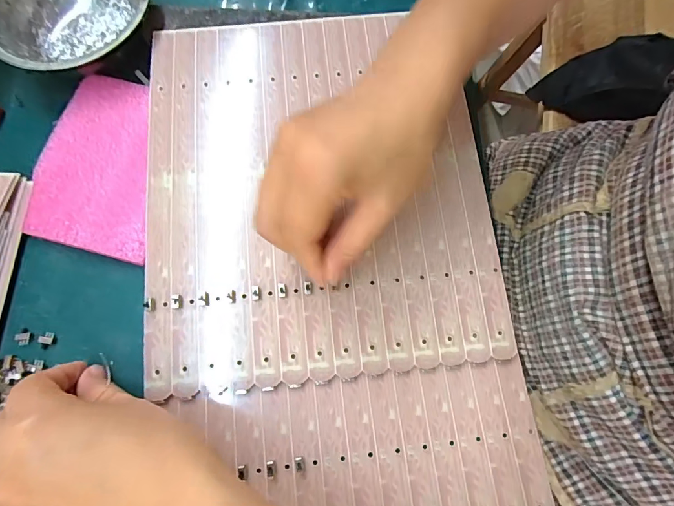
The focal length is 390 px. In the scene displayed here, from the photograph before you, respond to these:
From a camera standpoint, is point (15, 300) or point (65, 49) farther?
point (65, 49)

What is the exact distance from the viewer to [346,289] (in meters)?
0.26

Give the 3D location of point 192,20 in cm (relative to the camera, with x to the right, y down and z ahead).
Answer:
(-11.9, -19.2, 33.0)

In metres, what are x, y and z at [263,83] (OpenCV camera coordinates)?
(-0.057, -0.131, 0.306)

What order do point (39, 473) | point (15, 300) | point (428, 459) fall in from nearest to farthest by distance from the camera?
point (39, 473) < point (428, 459) < point (15, 300)

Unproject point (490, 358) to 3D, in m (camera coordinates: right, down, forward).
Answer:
(0.102, 0.070, 0.253)

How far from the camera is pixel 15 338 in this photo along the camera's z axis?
267 mm

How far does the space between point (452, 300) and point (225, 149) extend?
0.20 meters

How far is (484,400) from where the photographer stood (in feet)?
0.82

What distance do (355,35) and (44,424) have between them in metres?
0.33

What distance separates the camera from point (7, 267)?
0.930 feet

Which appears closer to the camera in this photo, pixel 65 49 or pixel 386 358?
pixel 386 358

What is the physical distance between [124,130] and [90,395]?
0.640 ft

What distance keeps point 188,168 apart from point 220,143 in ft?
0.10

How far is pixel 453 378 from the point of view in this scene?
9.92 inches

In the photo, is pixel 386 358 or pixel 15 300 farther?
pixel 15 300

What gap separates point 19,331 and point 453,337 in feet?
0.96

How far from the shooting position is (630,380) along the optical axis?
27.8 cm

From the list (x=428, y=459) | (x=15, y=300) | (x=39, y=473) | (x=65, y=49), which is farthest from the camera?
(x=65, y=49)

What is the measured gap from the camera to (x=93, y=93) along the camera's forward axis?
320 mm

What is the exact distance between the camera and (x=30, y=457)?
0.563 ft

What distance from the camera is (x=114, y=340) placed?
0.27 m

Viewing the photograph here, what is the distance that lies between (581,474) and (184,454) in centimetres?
33.4
